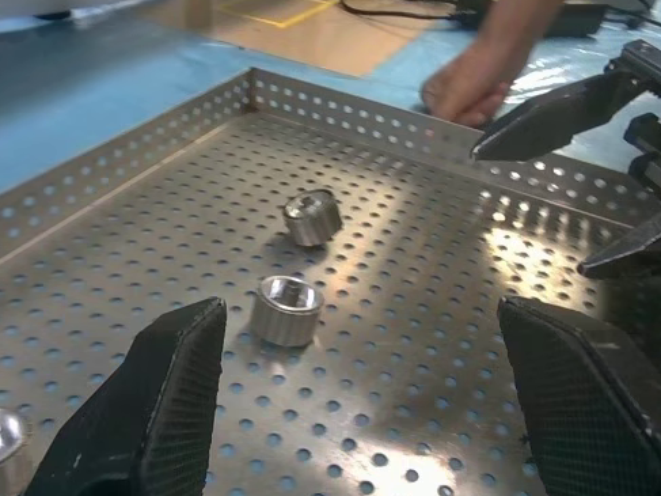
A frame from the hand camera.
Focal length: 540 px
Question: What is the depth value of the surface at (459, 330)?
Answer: 288 mm.

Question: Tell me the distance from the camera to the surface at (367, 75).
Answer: 586 mm.

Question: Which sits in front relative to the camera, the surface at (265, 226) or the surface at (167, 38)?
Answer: The surface at (265, 226).

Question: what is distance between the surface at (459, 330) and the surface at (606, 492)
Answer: 222 mm.

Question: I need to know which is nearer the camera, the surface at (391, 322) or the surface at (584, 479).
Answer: The surface at (584, 479).

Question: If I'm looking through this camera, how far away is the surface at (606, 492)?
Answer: 69 mm.

